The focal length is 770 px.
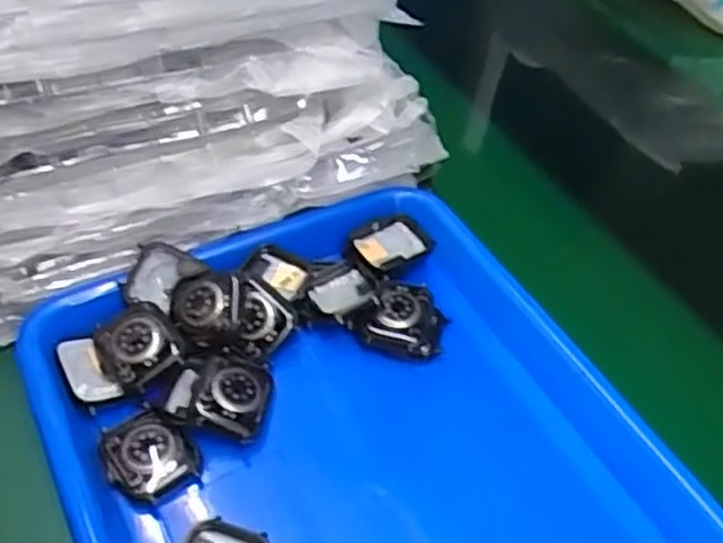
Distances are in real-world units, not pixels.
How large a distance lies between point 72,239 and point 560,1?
0.711 metres

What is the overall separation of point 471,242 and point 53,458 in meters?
0.241

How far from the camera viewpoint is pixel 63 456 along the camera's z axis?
0.371 m

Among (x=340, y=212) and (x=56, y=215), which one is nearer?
(x=56, y=215)

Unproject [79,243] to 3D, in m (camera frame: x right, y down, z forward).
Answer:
(-0.144, -0.014, 0.401)

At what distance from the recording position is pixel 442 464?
0.409m

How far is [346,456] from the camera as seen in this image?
1.341 feet

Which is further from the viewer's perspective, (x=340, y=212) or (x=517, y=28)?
(x=517, y=28)

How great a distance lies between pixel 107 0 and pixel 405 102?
6.83 inches

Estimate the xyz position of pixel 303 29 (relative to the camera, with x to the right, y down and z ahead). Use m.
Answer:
(-0.030, -0.128, 0.405)

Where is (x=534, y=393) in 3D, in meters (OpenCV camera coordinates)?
(0.090, 0.063, 0.400)

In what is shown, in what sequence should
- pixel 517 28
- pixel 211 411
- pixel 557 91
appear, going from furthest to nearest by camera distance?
pixel 557 91 > pixel 517 28 > pixel 211 411

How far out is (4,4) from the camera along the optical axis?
33.8 centimetres

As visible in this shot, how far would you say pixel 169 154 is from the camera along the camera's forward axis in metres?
0.408

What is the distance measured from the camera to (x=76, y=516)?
1.175ft

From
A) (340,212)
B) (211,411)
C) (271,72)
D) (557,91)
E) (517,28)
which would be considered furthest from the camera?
(557,91)

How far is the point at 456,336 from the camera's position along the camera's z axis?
1.391 ft

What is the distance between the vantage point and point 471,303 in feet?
1.400

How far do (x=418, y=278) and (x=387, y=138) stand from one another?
0.082m

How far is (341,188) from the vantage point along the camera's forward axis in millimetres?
445

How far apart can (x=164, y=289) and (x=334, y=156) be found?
0.120m

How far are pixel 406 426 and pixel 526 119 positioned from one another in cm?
85.5
